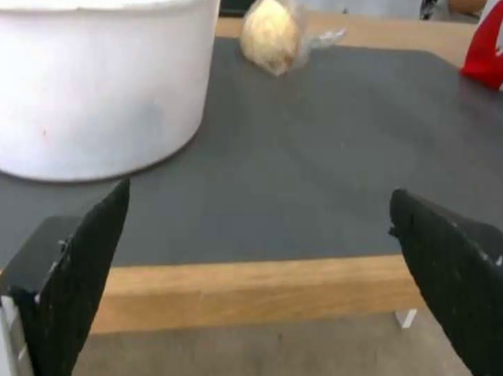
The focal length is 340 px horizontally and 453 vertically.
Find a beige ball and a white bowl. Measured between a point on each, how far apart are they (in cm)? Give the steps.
Beige ball: pixel (271, 33), depth: about 41.3 cm
White bowl: pixel (67, 57), depth: about 18.2 cm
Difference in the image plane: about 16.7 cm
Depth difference = 41.3 - 18.2 = 23.1 cm
Straight-line distance = sqrt(difference in the image plane^2 + depth difference^2) = sqrt(16.7^2 + 23.1^2) = 28.5 cm
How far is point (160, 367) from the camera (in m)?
1.02
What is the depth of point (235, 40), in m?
0.51
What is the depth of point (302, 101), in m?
0.37
